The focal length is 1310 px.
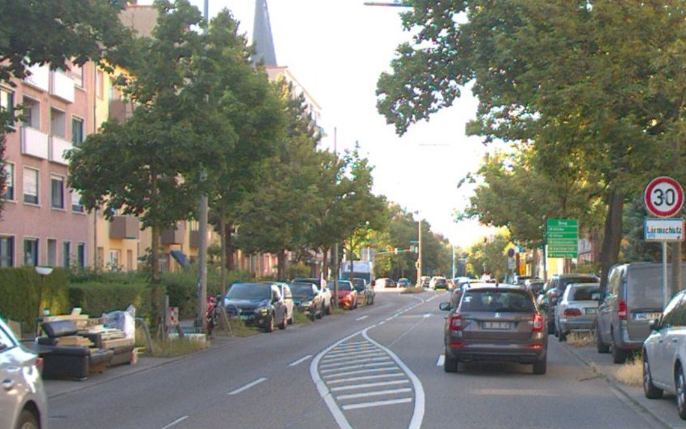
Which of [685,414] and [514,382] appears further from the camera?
[514,382]

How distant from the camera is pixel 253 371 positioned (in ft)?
75.3

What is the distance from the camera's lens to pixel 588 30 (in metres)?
21.5

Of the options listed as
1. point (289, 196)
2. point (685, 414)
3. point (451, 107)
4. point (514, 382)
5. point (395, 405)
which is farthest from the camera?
point (289, 196)

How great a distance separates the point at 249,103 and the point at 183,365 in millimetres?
13899

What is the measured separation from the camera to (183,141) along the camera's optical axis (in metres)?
27.5

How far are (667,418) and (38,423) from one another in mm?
7642

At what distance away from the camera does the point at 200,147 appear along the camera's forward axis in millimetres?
28354

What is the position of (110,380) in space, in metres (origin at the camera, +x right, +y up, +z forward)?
(-3.85, -2.65, 22.57)

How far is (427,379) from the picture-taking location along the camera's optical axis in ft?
65.8

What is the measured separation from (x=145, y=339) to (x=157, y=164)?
3849mm

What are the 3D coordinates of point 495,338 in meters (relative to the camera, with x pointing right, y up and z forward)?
(2.42, -1.88, 20.72)

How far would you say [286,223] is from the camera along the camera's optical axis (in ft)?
164

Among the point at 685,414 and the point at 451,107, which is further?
the point at 451,107

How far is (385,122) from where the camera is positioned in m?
30.6

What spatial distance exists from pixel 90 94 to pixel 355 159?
13.2 m

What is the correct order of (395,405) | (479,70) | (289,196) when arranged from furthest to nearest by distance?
1. (289,196)
2. (479,70)
3. (395,405)

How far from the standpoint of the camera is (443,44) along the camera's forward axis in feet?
97.5

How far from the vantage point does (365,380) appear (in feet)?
64.7

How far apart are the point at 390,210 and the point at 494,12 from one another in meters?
51.1

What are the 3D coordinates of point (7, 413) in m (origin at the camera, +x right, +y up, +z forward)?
(-2.28, -1.31, 9.34)

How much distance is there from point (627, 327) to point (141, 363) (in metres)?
9.46
